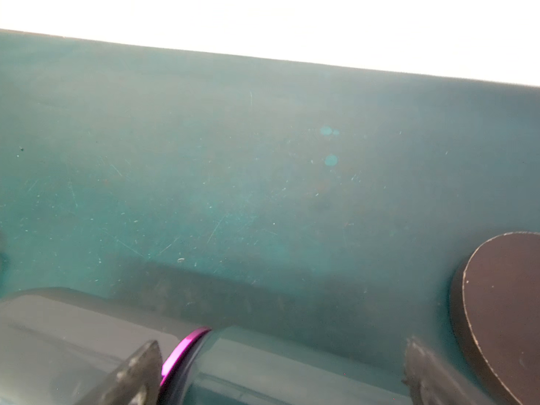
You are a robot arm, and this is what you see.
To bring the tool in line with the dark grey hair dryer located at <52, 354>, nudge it left.
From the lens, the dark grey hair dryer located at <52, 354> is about 4.6 inches away.
